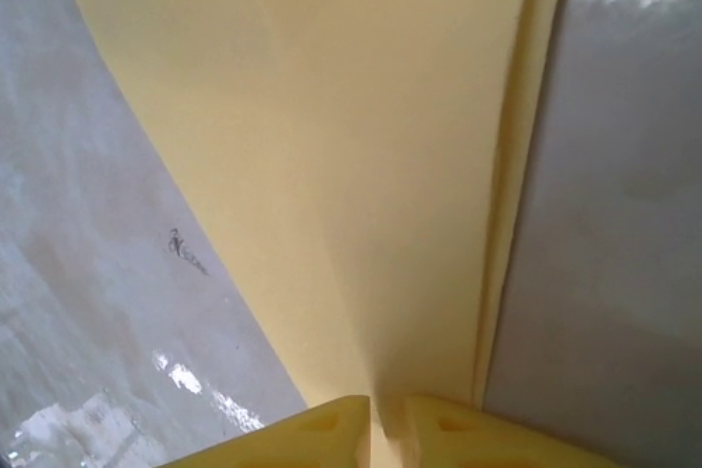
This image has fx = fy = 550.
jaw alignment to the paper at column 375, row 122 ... Left by 0.1 inches; up by 2.0 inches.
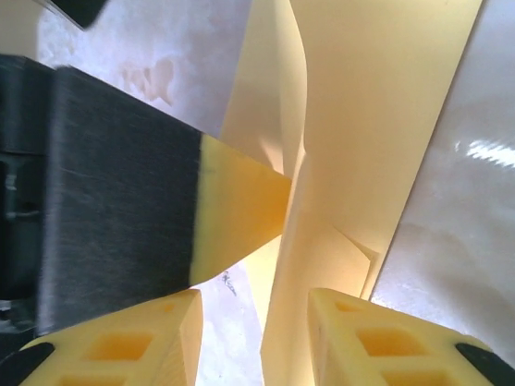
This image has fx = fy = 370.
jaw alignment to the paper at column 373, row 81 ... Right by 1.5 inches; up by 1.9 inches.
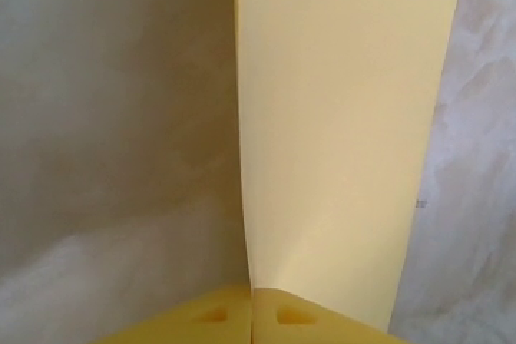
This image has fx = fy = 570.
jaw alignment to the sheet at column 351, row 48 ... Right by 0.8 inches; up by 1.2 inches.
